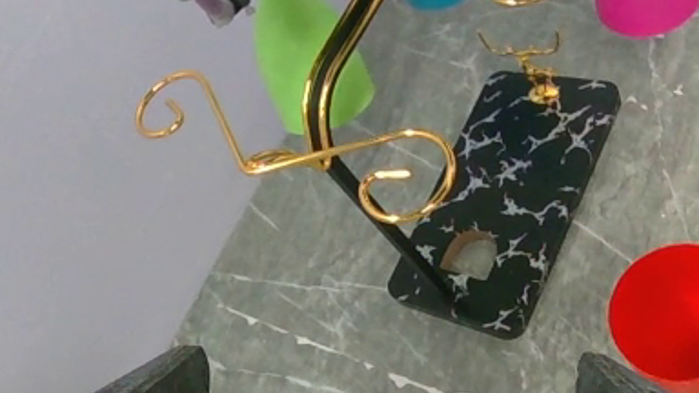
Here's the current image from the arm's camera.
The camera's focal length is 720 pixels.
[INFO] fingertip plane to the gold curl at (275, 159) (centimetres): 25
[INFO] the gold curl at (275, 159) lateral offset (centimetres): left: 8
